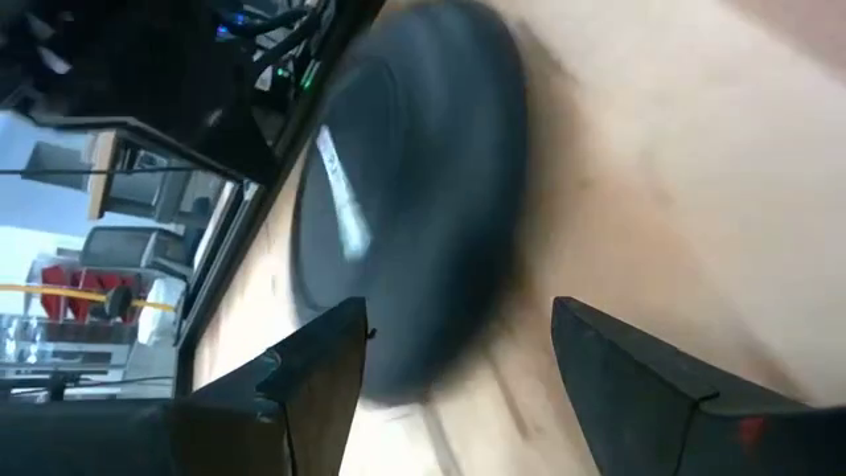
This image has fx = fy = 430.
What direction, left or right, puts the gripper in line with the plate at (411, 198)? left
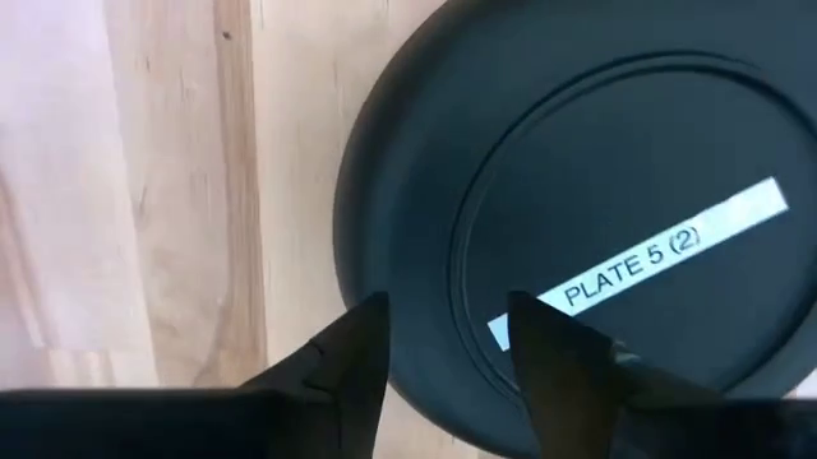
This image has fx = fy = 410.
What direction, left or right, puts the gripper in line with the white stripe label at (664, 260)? right
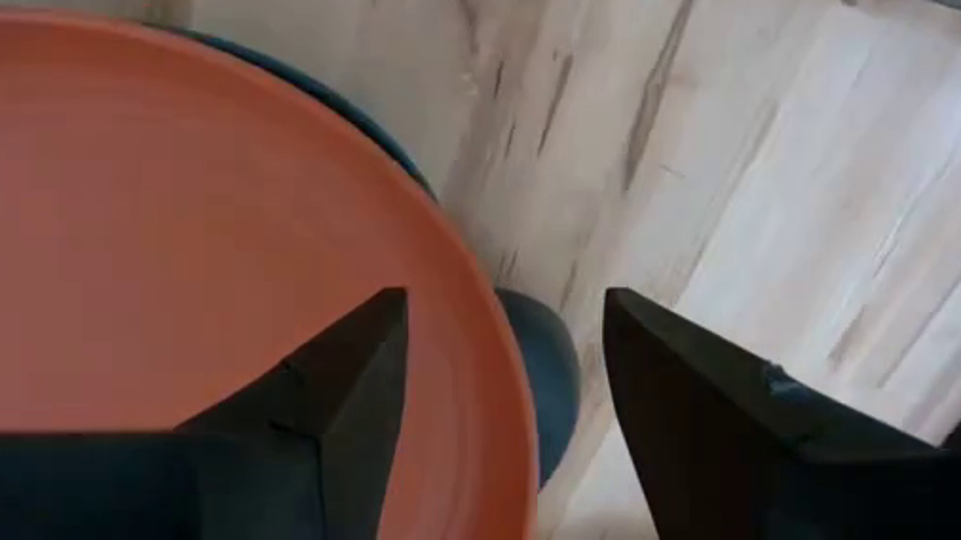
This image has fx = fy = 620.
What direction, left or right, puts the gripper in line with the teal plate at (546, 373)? right
